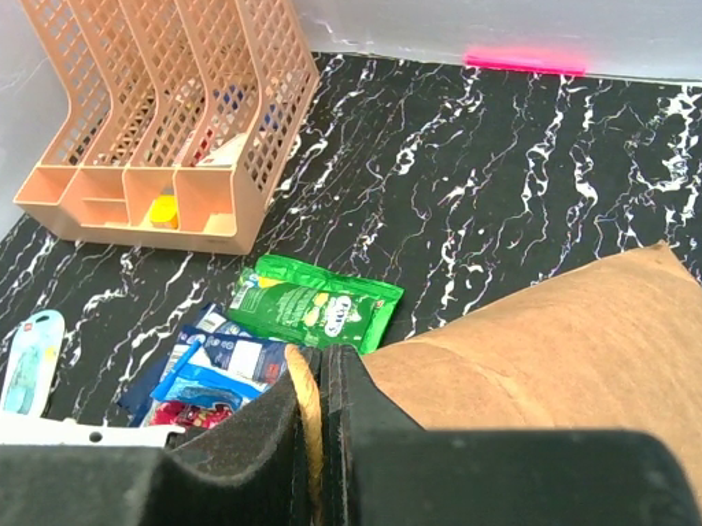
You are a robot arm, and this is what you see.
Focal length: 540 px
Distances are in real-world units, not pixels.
How far does the spot at (129, 337) sit from the spot at (240, 211)?
approximately 20.6 centimeters
At what distance from the camera does the spot at (129, 337) appear?
approximately 65.1 centimeters
Say the depth of the spot at (61, 54).
approximately 76.2 centimeters
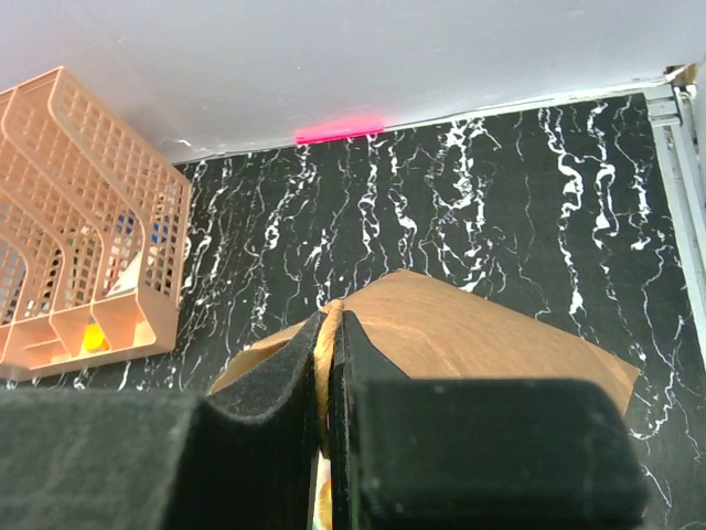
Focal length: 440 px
How far does the spot at (563, 459) sit from the spot at (621, 226)?
approximately 57.4 centimeters
At what distance from the camera does the spot at (138, 104) appear?
approximately 74.2 centimeters
Say the depth of the spot at (564, 114).
approximately 60.2 centimeters
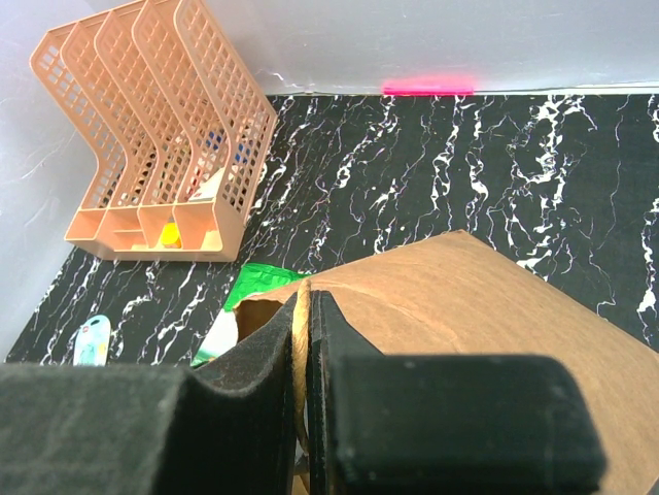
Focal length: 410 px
How far does the spot at (223, 70) sit from the spot at (228, 103)?
approximately 5.1 centimeters
At what distance from the camera does the spot at (105, 17) appear?
approximately 64.0 centimeters
Say the depth of the spot at (212, 263).
approximately 68.9 centimeters
